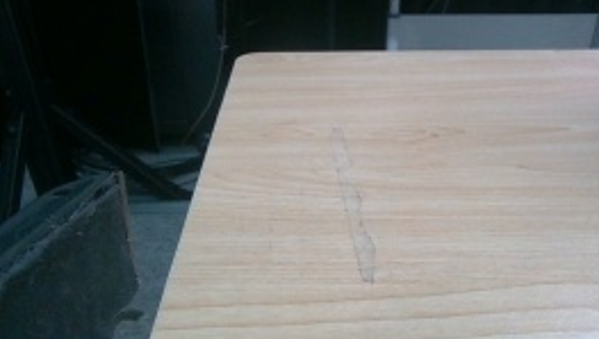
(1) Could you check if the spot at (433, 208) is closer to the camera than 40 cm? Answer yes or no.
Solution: yes
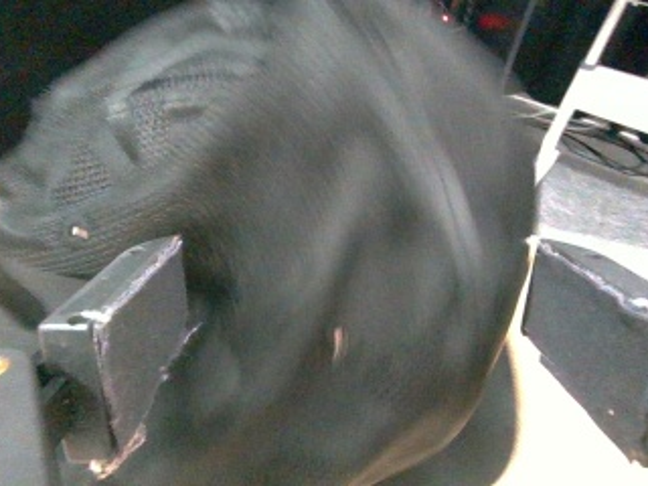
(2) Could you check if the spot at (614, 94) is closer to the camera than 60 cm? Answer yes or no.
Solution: no
